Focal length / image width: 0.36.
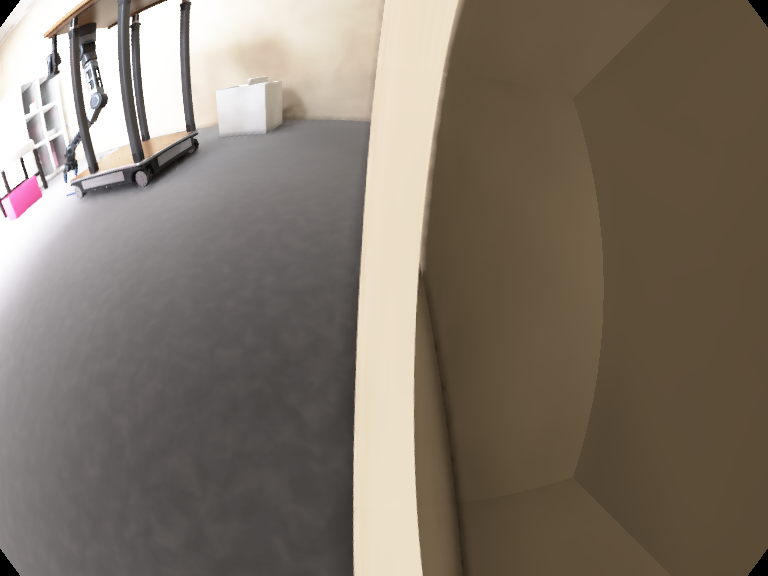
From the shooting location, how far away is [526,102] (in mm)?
216

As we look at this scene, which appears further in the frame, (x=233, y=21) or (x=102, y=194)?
(x=233, y=21)

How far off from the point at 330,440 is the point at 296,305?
28.9 cm

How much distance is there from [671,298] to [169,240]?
1013 millimetres

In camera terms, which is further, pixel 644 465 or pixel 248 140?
pixel 248 140

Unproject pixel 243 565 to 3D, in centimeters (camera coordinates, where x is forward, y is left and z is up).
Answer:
(20.9, 19.1, -37.7)

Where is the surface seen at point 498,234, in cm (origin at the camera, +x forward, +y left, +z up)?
(29.7, -13.1, 6.1)

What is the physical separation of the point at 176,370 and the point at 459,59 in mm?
795

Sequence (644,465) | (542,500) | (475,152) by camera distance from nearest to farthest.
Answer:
(644,465) < (542,500) < (475,152)

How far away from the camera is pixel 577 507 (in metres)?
0.118

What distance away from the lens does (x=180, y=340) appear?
0.455 meters

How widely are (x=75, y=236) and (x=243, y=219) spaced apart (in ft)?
2.931

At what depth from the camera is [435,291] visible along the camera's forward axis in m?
0.551

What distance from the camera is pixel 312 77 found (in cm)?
174.3

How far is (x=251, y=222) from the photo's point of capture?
2.540 feet

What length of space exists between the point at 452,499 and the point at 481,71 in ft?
2.085

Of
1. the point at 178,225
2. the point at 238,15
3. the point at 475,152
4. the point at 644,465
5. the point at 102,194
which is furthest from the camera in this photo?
the point at 238,15

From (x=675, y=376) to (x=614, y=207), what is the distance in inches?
4.23

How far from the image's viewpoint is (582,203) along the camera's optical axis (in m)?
0.161

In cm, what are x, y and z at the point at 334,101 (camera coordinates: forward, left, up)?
(190.6, 40.4, 152.1)

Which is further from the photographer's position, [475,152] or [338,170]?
[338,170]

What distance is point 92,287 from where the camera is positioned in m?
0.498

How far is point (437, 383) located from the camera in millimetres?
469
